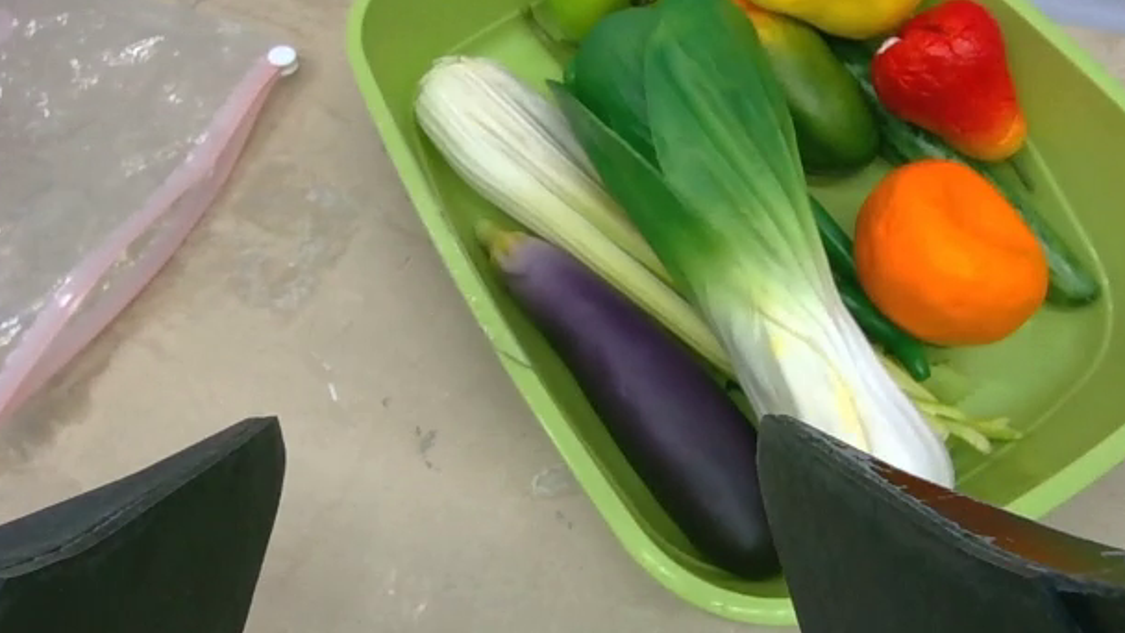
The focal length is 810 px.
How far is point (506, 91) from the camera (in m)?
0.40
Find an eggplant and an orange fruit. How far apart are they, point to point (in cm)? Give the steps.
Eggplant: at (676, 424), depth ~ 31.8 cm
Orange fruit: at (950, 254), depth ~ 31.2 cm
Offset in the image plane ~ 12.6 cm
Depth offset = 31.8 - 31.2 = 0.6 cm
Distance = sqrt(offset in the image plane**2 + depth offset**2) = sqrt(12.6**2 + 0.6**2) = 12.6 cm
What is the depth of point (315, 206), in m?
0.43
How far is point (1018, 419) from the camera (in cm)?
34.4
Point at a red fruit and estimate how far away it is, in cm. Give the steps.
Pixel: (939, 67)
Edges: (921, 13), (969, 157)
Size in pixels = sqrt((969 - 921)**2 + (157 - 13)**2) = 152 px
Real size ~ 7.0 cm
Depth = focal length * real size / size in pixels = 810 * 7.0 / 152 = 37.3 cm
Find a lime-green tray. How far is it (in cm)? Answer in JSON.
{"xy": [1101, 369], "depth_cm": 34.1}
